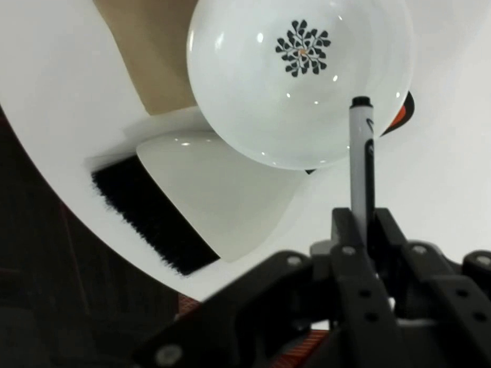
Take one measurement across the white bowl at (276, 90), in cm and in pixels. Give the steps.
True size ≈ 13.9 cm
Opposite edges: (191, 84), (408, 84)
Apparent size = 408 - 191 = 217 px
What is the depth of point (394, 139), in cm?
34.2
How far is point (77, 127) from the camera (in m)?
0.35
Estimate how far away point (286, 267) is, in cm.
11.5
